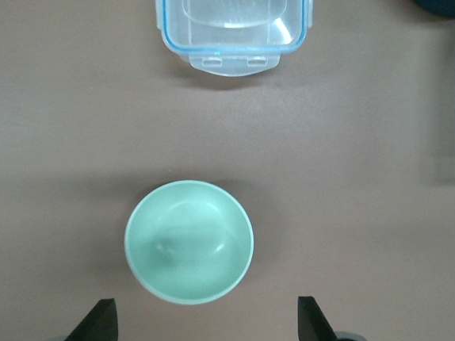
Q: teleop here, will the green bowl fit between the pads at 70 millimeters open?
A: no
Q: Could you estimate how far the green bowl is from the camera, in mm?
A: 357
